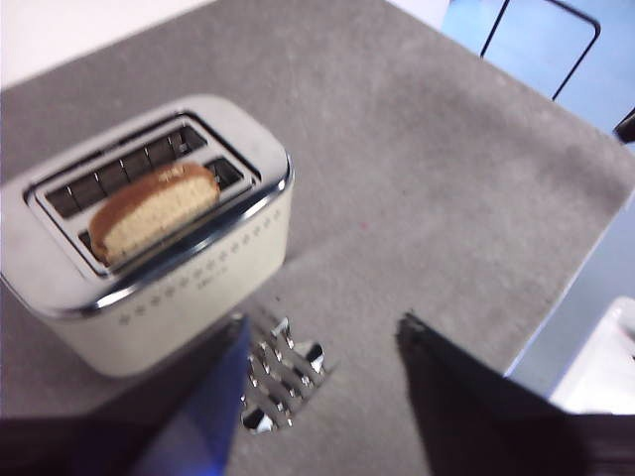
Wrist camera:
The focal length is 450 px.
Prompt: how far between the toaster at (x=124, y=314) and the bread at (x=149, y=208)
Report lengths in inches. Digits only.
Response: 3.4

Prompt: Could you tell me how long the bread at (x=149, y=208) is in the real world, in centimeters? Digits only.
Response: 10.5

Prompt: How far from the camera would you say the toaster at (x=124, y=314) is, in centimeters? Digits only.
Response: 35.8

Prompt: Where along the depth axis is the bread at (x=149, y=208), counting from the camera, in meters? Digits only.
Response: 0.349

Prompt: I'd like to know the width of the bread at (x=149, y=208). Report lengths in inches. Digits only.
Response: 1.9

